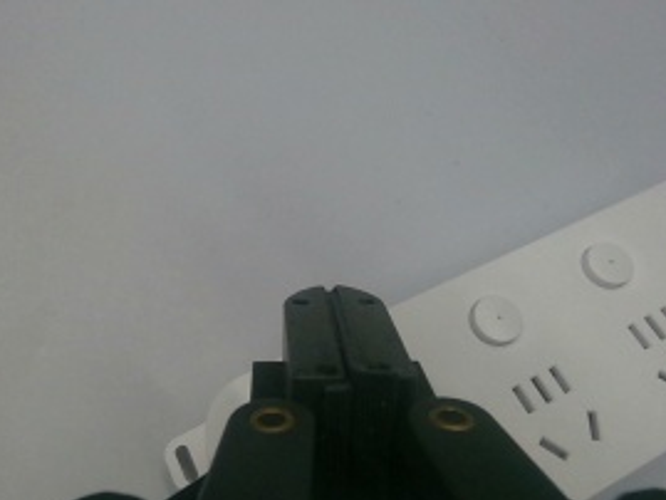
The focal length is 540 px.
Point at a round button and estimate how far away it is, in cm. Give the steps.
Pixel: (496, 320)
Edge pixels: (471, 320), (521, 320)
Size in pixels = 521 - 471 = 50 px
Actual size ~ 1.4 cm
Depth = focal length * actual size / size in pixels = 540 * 1.4 / 50 = 15.1 cm
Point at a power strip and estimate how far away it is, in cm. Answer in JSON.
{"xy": [617, 332], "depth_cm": 15.1}
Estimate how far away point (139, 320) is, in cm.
17.9
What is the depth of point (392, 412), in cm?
7.4
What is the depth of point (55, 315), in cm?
17.9
